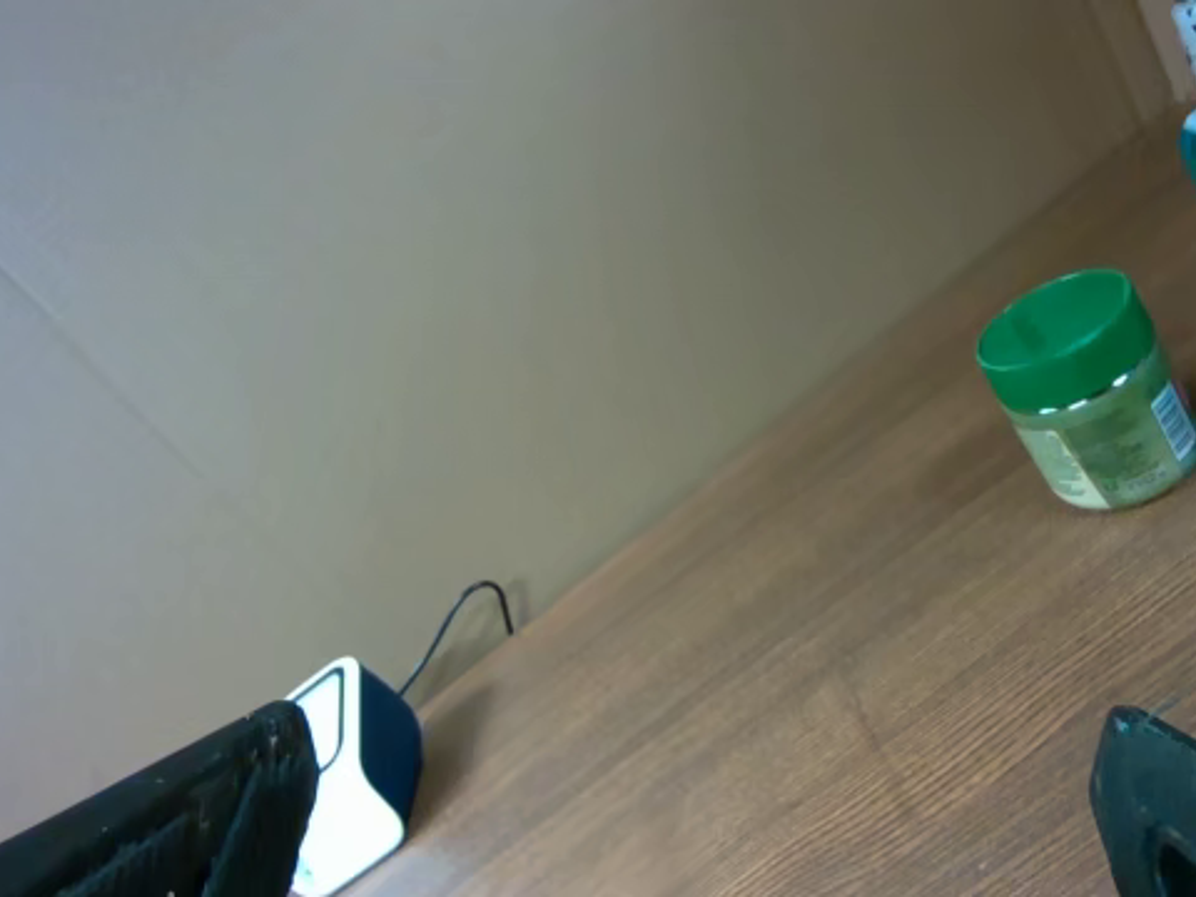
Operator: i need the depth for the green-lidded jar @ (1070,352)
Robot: I'd estimate 31.0 cm.
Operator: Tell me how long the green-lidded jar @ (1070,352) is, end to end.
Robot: Estimated 9.8 cm.
